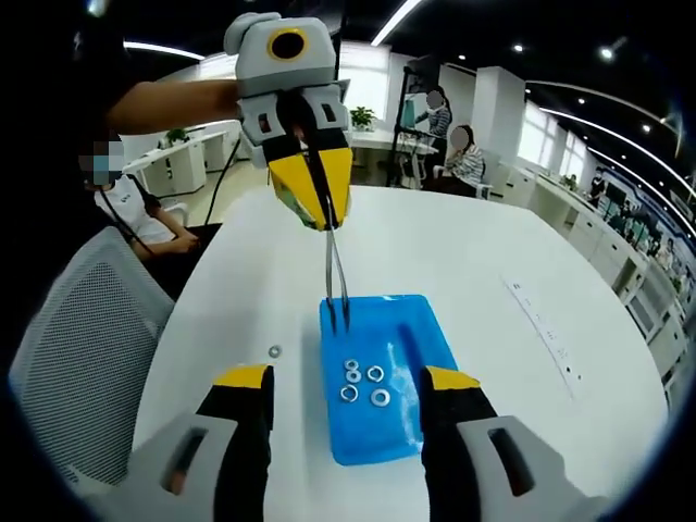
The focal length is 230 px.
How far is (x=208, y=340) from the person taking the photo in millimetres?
236

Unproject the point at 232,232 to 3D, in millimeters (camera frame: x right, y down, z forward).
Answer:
(-249, -70, 436)

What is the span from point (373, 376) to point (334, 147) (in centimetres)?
21.8

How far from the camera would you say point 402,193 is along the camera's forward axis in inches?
27.78

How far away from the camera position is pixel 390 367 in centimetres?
23.7

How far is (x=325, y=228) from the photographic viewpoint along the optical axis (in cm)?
12.0

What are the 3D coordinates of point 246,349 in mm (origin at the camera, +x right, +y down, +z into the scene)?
(-122, 99, 236)

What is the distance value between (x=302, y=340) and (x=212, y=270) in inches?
8.29

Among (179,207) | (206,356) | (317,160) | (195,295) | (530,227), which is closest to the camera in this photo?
(317,160)

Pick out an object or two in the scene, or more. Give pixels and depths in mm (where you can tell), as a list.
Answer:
- blue container (408,327): 273 mm
- tweezers (330,274)
- table (489,250): 468 mm

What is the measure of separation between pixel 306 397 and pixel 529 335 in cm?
34.0

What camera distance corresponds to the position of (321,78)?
137 mm

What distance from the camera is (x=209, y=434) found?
0.148 ft

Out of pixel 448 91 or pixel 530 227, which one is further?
pixel 448 91

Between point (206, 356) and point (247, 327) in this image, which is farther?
point (247, 327)

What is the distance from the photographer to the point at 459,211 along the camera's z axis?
639 millimetres

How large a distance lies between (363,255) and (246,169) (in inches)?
159.40

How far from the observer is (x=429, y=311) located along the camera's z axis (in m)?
0.241
